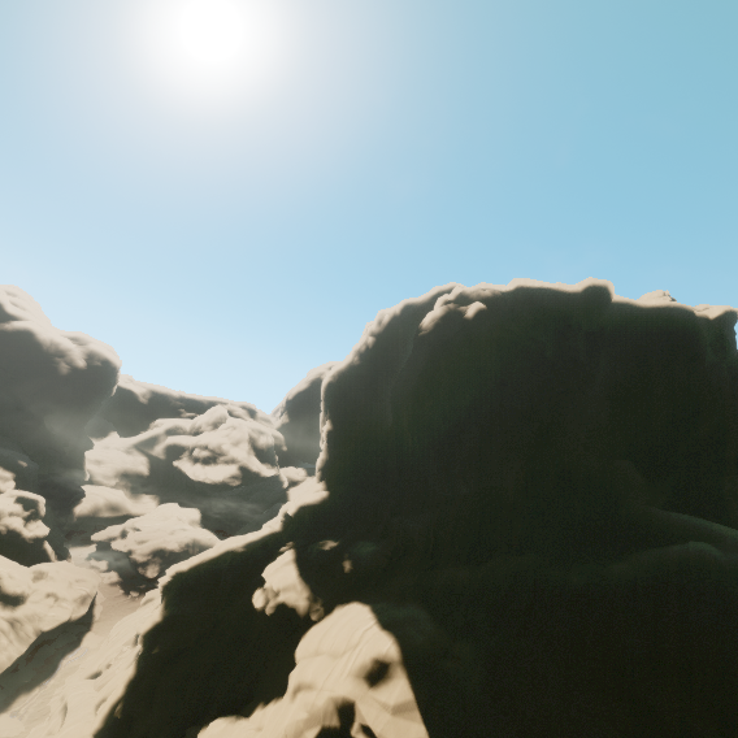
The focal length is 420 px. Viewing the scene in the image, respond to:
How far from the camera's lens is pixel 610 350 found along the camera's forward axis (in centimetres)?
3388

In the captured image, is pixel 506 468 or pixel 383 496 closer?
pixel 506 468

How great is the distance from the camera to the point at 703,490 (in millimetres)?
31533

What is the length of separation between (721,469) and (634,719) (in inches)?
759

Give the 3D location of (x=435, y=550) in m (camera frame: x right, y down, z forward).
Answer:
(4.91, 13.46, 30.72)

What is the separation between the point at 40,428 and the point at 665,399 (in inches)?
3343

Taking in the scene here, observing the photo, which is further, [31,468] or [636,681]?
[31,468]

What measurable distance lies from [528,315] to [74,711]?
45046 mm

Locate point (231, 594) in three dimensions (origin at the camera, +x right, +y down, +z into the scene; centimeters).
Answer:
(-1010, 1663, 3001)

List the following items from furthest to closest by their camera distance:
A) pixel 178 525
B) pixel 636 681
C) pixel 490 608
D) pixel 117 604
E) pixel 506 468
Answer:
pixel 178 525 → pixel 117 604 → pixel 506 468 → pixel 490 608 → pixel 636 681

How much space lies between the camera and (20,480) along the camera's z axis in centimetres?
5502

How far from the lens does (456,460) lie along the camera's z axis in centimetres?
3226

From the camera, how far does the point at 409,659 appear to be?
21.9 m

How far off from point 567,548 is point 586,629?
18.7 ft

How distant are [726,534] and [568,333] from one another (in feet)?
52.1

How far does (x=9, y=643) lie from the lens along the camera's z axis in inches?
1442

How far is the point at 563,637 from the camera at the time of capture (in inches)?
922

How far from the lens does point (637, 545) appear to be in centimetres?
2737

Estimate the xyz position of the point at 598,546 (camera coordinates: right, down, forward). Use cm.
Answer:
(1529, 1191, 2812)

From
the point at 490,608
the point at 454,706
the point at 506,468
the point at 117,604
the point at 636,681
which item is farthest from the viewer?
the point at 117,604

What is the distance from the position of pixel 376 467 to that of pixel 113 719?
2431cm

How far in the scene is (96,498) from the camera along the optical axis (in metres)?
75.2

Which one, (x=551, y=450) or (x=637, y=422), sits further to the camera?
(x=637, y=422)
